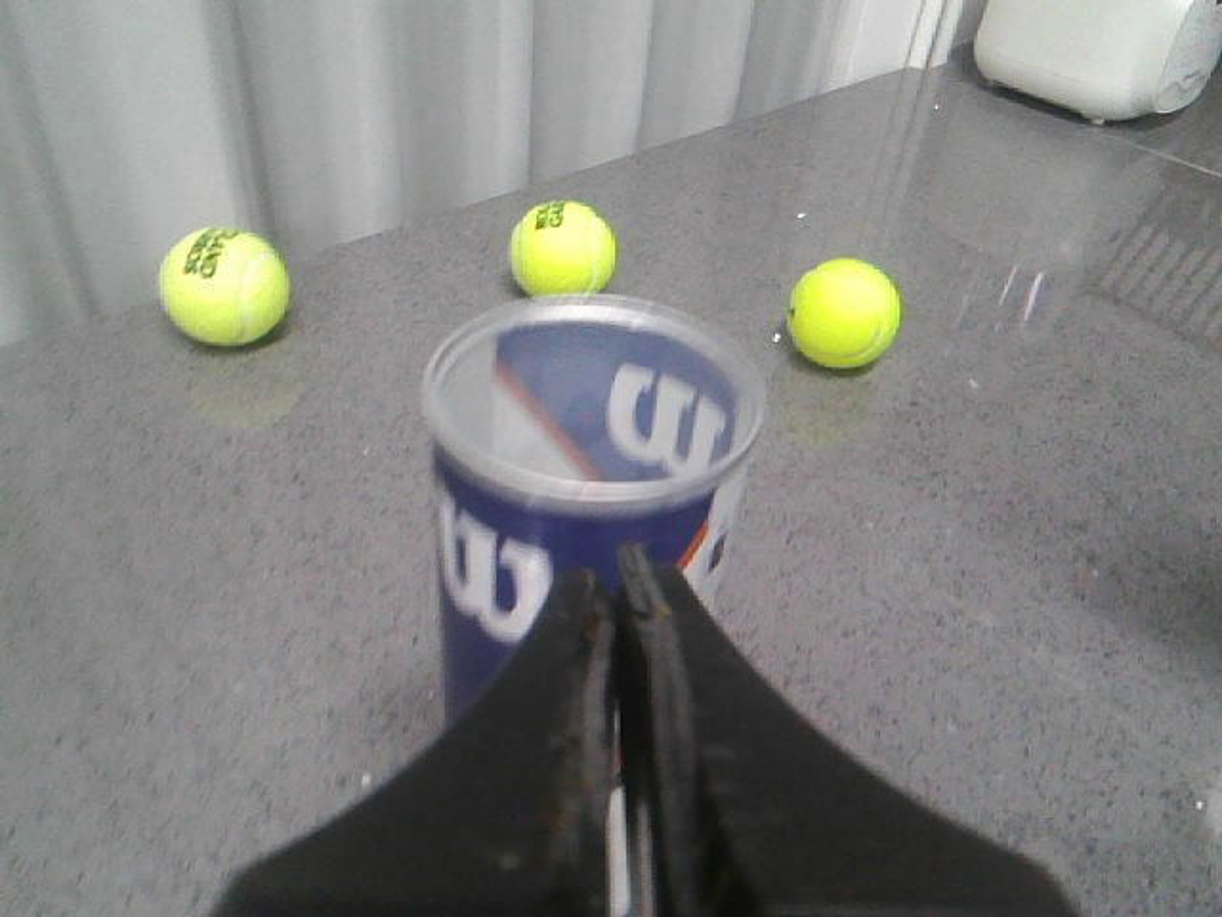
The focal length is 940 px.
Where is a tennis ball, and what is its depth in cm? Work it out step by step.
Position in the image: (222, 281)
Endpoints: (224, 228), (224, 344)
Apparent size = 344 − 228 = 116 px
Physical size ≈ 6.3 cm
Depth = focal length × physical size / apparent size = 940 × 6.3 / 116 = 51.1 cm
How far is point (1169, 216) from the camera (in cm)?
83.0
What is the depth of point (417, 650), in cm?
39.2
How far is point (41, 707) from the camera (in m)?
0.353
